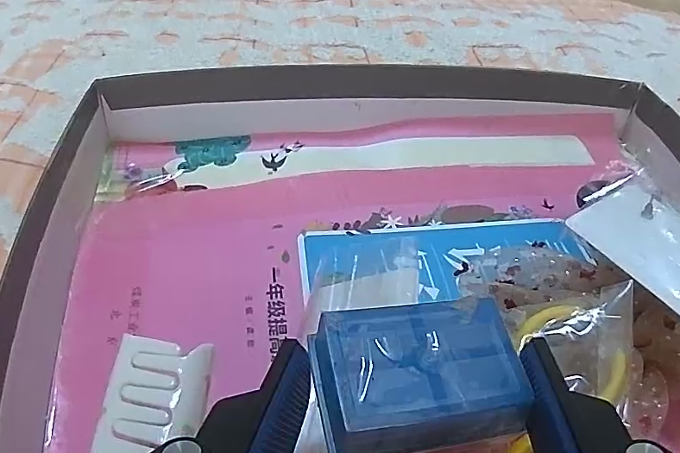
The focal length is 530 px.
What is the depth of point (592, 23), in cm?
46.9
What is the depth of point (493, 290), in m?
0.175
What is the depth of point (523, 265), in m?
0.183
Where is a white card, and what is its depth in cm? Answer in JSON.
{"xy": [657, 248], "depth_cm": 17.2}
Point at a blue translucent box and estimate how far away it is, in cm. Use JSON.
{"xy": [418, 380], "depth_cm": 10.1}
